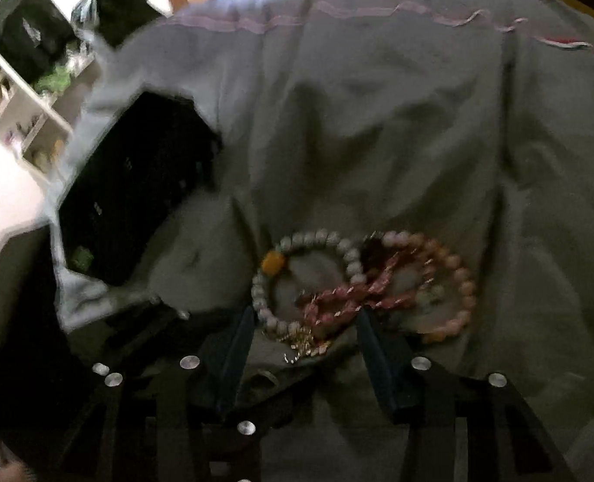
Is pixel <197, 182> more than 29 cm from where the picture was taken?
Nope.

Quick one: depth of pixel <263, 359> (centimeters)? Leave out the unit.
13

Depth of pixel <337, 270> from the viewer (centimeters)? Leave out the unit.
15

What's the camera's distance to pixel <407, 283> (centimeters)? Leave out the unit.
13

For this image, determine the depth of pixel <308, 322>. I need it in centimeters. Leave out the unit.
14

For this image, determine the depth of pixel <410, 185>. I need it in centimeters. Leave out the unit.
14

What's the camera depth reading for pixel <185, 254> (centimeters)? Leave out the unit.
18

